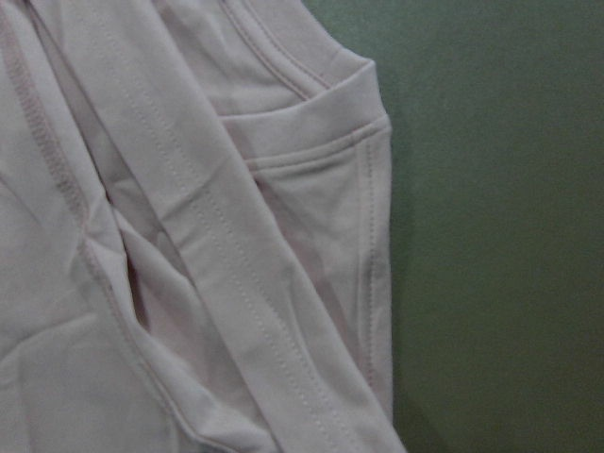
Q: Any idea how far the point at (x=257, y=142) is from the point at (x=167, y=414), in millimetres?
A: They're about 98 millimetres apart.
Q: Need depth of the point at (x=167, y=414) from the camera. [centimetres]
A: Roughly 14.8 centimetres from the viewpoint.
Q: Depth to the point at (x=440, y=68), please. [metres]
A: It's 0.153 metres away.
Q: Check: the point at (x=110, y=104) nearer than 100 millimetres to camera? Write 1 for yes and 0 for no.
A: 0
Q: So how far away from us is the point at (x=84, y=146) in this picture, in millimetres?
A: The camera is 156 millimetres from the point at (x=84, y=146).
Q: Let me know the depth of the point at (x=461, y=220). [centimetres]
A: I'd estimate 14.9 centimetres.
